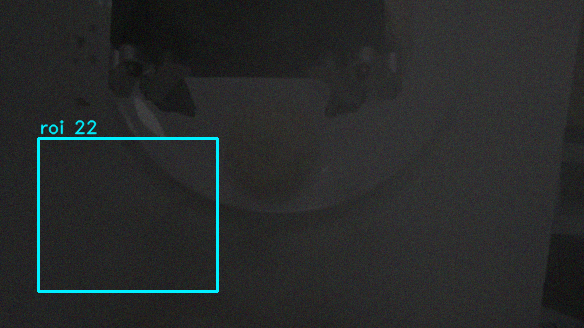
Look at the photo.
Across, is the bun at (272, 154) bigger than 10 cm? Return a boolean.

False

